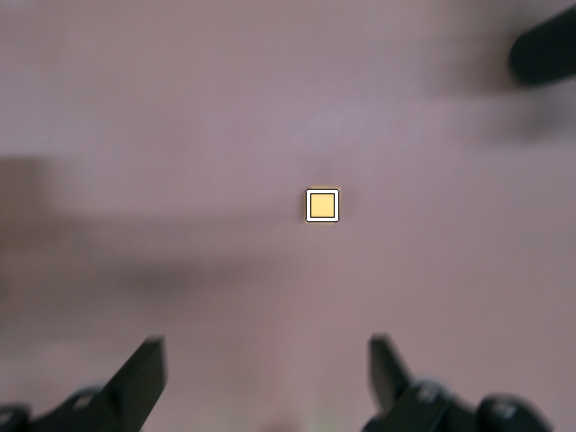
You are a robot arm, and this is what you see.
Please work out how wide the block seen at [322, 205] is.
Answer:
Approximately 55 millimeters.
